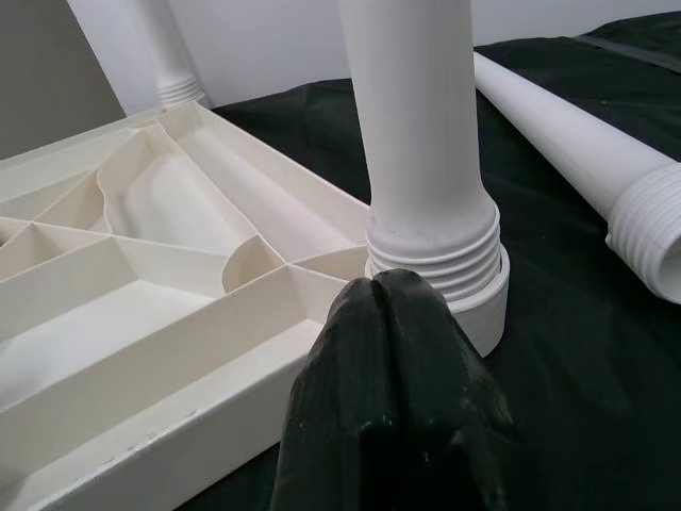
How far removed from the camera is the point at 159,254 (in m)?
0.204

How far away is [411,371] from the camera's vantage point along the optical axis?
6.1 cm

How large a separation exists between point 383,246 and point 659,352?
0.093 m

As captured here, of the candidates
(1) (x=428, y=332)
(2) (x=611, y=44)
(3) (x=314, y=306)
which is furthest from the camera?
(2) (x=611, y=44)

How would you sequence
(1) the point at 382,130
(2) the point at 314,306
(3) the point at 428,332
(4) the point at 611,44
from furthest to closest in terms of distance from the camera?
(4) the point at 611,44, (2) the point at 314,306, (1) the point at 382,130, (3) the point at 428,332

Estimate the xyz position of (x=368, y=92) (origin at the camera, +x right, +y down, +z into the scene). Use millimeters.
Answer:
(7, -40, 108)

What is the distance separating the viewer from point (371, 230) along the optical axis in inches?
5.31

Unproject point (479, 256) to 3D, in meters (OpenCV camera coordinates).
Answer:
(0.040, 0.002, 0.124)

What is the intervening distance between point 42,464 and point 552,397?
0.540 feet

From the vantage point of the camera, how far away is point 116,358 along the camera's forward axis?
0.141 metres

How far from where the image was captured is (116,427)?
5.86 inches

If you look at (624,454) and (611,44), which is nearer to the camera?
(624,454)

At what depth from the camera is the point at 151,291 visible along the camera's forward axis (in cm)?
21.8

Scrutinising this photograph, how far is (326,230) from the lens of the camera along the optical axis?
8.58 inches

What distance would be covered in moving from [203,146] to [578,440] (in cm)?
34.6

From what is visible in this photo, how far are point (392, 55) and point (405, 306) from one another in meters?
0.059

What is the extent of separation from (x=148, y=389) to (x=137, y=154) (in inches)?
10.23

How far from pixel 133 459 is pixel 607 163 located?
18.7 cm

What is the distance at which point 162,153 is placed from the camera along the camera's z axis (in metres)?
0.366

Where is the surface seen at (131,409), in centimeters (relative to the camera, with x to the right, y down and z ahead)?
(-7.3, 5.6, 15.0)

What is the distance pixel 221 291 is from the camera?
18.8cm

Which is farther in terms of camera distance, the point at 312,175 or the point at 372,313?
the point at 312,175

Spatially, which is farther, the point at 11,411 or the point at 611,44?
the point at 611,44
